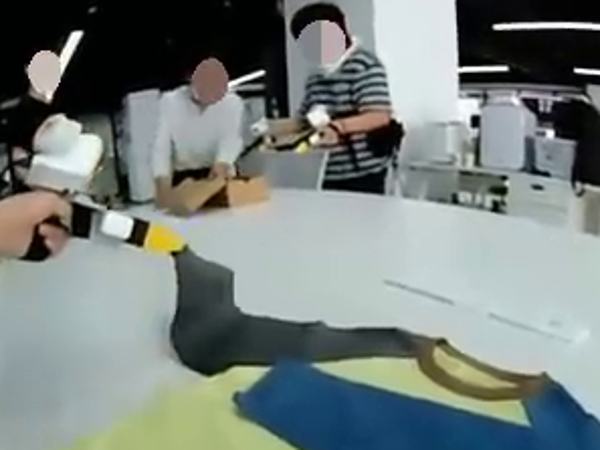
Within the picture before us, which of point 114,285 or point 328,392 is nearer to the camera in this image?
point 328,392

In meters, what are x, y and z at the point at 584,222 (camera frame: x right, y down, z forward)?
(1.651, -0.112, 2.138)

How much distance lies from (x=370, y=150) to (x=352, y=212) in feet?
2.08

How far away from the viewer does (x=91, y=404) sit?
370mm

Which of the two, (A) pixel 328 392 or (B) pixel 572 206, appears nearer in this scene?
(A) pixel 328 392

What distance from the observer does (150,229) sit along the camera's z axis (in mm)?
410

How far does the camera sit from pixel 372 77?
1.68 metres

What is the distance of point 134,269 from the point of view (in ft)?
2.74

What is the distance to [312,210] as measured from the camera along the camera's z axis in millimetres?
1220

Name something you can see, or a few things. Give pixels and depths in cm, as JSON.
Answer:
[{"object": "brown collar", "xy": [467, 368], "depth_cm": 36.4}, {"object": "cardboard box", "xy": [211, 192], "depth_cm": 146.8}, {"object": "dark grey sleeve", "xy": [217, 331], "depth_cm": 49.3}]

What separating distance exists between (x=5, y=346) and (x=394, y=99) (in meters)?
2.77

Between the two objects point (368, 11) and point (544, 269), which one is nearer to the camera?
point (544, 269)

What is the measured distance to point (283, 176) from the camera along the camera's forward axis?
1.84 meters

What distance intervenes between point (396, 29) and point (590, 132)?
1526 mm

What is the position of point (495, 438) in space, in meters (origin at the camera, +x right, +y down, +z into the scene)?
(0.145, 0.153, 0.262)

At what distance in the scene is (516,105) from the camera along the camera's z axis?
7.180ft

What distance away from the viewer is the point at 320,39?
1.67m

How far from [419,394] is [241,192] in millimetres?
1211
